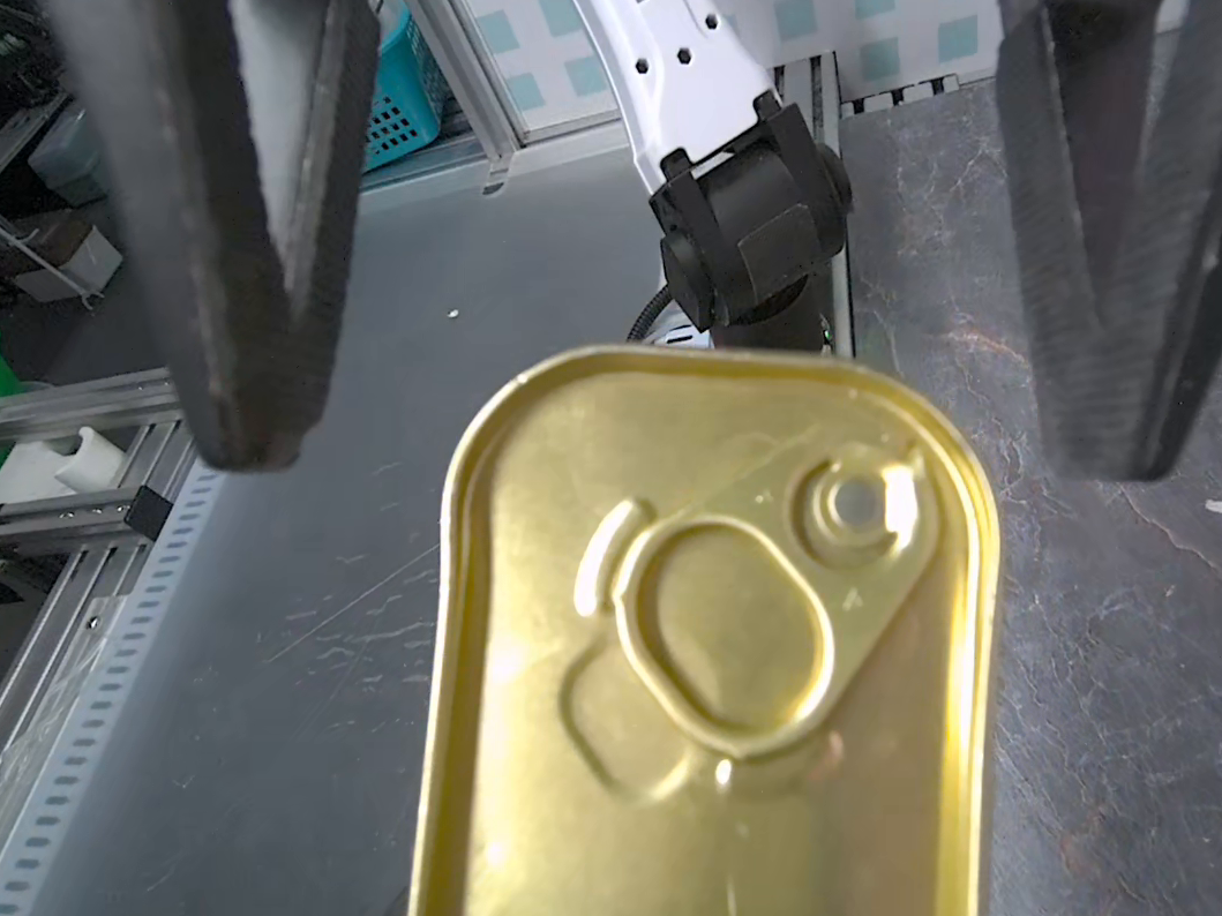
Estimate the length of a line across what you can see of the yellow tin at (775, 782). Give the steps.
Actual span ≈ 5.2 cm
Opposite edges: (426, 771), (981, 789)
Apparent span = √((981 − 426)² + (789 − 771)²) = 555 px
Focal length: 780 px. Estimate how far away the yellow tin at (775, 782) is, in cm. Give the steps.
Depth = focal length × actual span / apparent span = 780 × 5.2 / 555 = 7.3 cm
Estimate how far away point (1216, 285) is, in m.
0.07
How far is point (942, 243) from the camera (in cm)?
48.3
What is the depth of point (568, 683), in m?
0.07
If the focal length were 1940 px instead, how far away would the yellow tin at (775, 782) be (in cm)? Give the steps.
Depth = focal length × actual span / apparent span = 1940 × 5.2 / 555 = 18.2 cm
